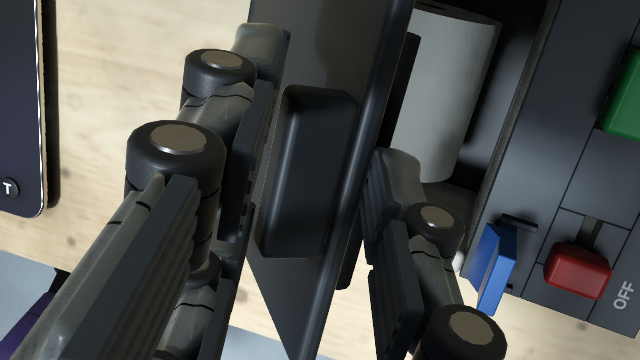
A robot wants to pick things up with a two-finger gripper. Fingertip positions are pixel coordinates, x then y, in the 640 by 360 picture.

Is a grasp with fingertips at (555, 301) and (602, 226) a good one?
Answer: Yes

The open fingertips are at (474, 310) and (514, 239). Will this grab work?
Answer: No

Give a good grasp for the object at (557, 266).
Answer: [[560, 302], [589, 224]]

